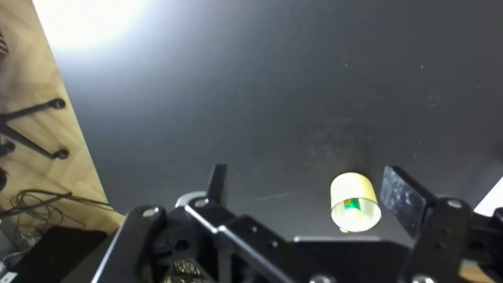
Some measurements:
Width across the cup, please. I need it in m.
The cup measures 0.084 m across.
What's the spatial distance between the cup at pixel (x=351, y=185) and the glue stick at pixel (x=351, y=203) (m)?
The 3D distance between the cup and the glue stick comes to 0.039 m.
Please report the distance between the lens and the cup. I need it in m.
The distance from the camera to the cup is 0.576 m.
